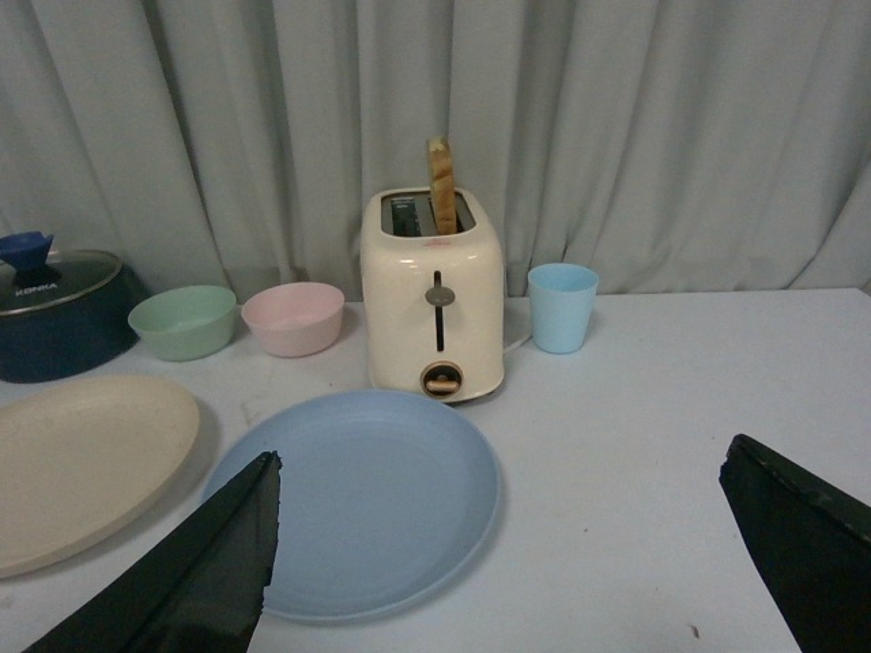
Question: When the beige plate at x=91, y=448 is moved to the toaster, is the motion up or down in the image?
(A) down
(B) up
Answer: B

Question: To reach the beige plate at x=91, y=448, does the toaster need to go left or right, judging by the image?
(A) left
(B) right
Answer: A

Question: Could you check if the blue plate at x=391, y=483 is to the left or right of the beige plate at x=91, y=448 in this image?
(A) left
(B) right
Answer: B

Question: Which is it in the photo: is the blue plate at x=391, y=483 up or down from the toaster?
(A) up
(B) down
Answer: B

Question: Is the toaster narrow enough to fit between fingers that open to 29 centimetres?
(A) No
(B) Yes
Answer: B

